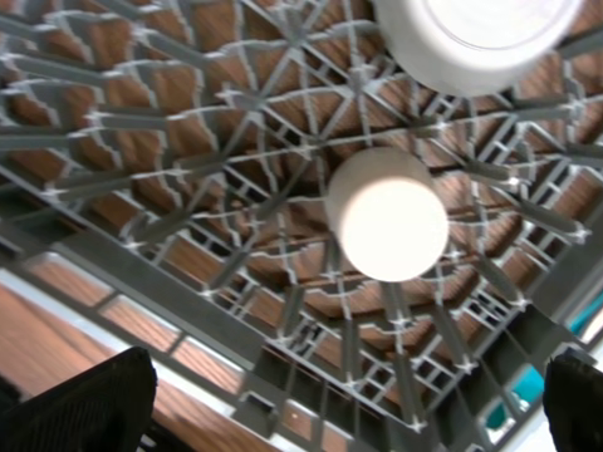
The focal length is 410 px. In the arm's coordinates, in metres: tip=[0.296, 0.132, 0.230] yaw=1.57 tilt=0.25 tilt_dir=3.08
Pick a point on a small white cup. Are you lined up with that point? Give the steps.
Small white cup: pixel (385, 209)
Spot straight below the gripper: (346, 245)
Gap right in the image ≈ 0.019 m
Gap up in the image ≈ 0.019 m
Image right, in the arm's axes = (cos(yaw), sin(yaw)) = (cos(1.57), sin(1.57)) = (0.001, 1.000)
Image up, in the arm's axes = (-sin(yaw), cos(yaw)) = (-1.000, 0.001)
Move = gap right × image right + gap up × image up = 0.019 × (0.001, 1.000) + 0.019 × (-1.000, 0.001) = (-0.019, 0.019) m
New position = tip + move = (0.296, 0.132) + (-0.019, 0.019) = (0.277, 0.151) m
Length of the move = √((-0.019)² + 0.019²) = 0.027 m
Lined up (within 0.02 m)? 0.027 ≥ 0.02, so no
